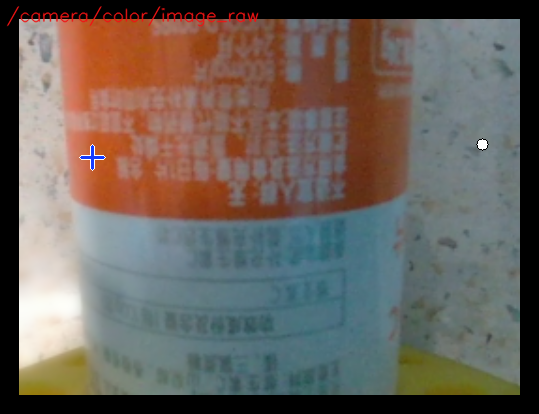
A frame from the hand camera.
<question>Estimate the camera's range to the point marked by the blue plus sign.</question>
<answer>53 mm</answer>
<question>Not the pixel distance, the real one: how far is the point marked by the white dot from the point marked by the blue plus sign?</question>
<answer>67 mm</answer>
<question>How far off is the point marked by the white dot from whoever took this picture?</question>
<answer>87 mm</answer>
